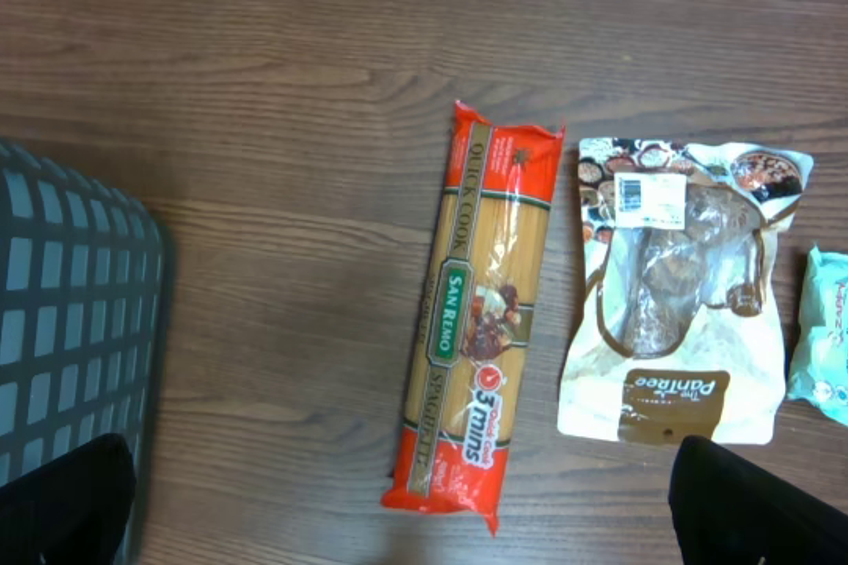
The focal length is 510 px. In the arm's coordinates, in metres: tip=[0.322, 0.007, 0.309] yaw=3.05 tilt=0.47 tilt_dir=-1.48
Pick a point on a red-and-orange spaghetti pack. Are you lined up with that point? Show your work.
Red-and-orange spaghetti pack: pixel (478, 305)
Where the gripper would land: (428, 330)
Error right in the picture ≈ 0.035 m
Error up in the picture ≈ 0.020 m
Picture right, in the arm's axes = (cos(yaw), sin(yaw)) = (cos(3.05), sin(3.05)) = (-0.996, 0.091)
Picture up, in the arm's axes = (-sin(yaw), cos(yaw)) = (-0.091, -0.996)
Move = error right · picture right + error up · picture up = 0.035 · (-0.996, 0.091) + 0.020 · (-0.091, -0.996) = (-0.037, -0.017) m
New position = tip + move = (0.322, 0.007) + (-0.037, -0.017) = (0.285, -0.010) m
Distance to move = √((-0.037)² + (-0.017)²) = 0.041 m
Lined up (within 0.02 m)? 0.041 ≥ 0.02, so no
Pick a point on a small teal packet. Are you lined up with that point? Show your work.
Small teal packet: pixel (844, 353)
Where the gripper would land: (428, 330)
Error right in the picture ≈ 0.293 m
Error up in the picture ≈ -0.011 m
Picture right, in the arm's axes = (cos(yaw), sin(yaw)) = (cos(3.05), sin(3.05)) = (-0.996, 0.091)
Picture up, in the arm's axes = (-sin(yaw), cos(yaw)) = (-0.091, -0.996)
Move = error right · picture right + error up · picture up = 0.293 · (-0.996, 0.091) + (-0.011) · (-0.091, -0.996) = (-0.291, 0.038) m
New position = tip + move = (0.322, 0.007) + (-0.291, 0.038) = (0.031, 0.045) m
Distance to move = √((-0.291)² + 0.038²) = 0.293 m
Lined up (within 0.02 m)? 0.293 ≥ 0.02, so no
